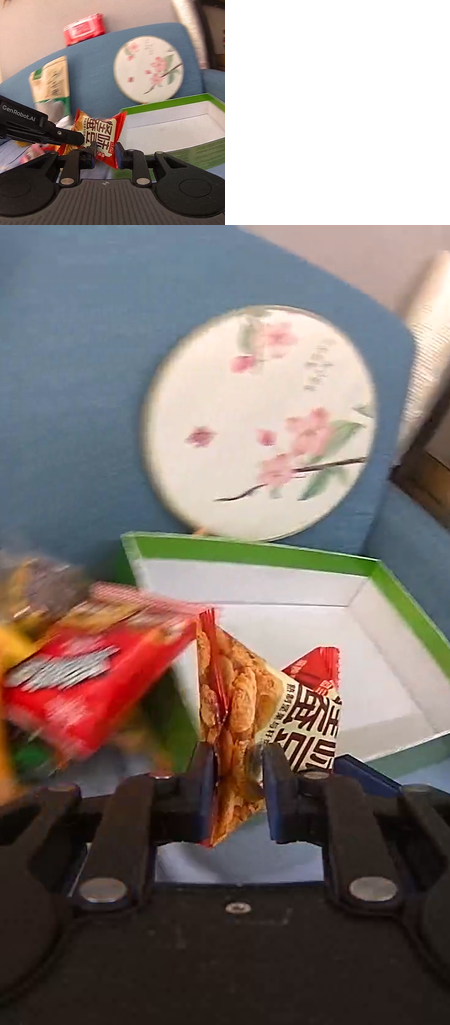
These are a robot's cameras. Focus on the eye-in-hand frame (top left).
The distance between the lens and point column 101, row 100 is 412 mm.
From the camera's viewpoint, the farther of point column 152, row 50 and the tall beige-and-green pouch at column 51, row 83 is the tall beige-and-green pouch at column 51, row 83.
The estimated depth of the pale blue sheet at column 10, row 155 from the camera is 345 mm.
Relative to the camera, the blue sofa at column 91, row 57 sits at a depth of 410 mm.
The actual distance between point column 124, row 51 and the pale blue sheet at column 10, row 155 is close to 532 mm.
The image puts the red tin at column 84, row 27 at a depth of 405 mm.
